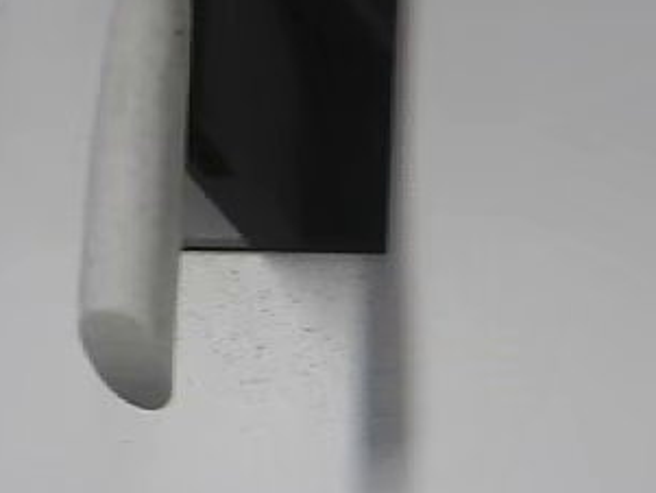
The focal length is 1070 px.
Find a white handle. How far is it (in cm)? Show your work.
Position in the image: (129, 275)
Opposite edges: (95, 142), (184, 147)
Span in pixels = √((184 − 95)² + (147 − 142)²) = 89 px
Actual span ≈ 2.0 cm
Depth = focal length × actual span / span in pixels = 1070 × 2.0 / 89 = 24.0 cm
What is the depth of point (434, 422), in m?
0.366
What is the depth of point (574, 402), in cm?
35.9
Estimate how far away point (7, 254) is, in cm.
40.1
